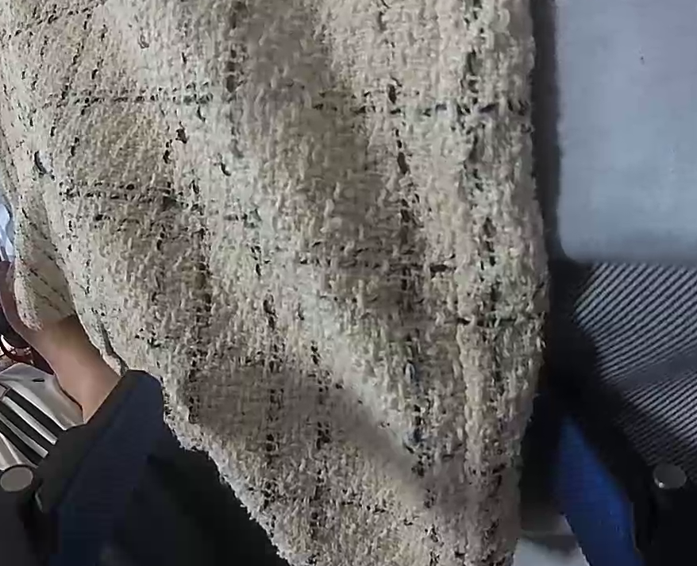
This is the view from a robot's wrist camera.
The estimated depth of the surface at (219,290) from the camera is 0.147 m.
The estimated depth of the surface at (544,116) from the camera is 0.083 m.
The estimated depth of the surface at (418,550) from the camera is 0.129 m.
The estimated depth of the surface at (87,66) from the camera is 0.148 m.
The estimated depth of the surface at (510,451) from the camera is 0.108 m.
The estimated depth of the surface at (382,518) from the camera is 0.134 m.
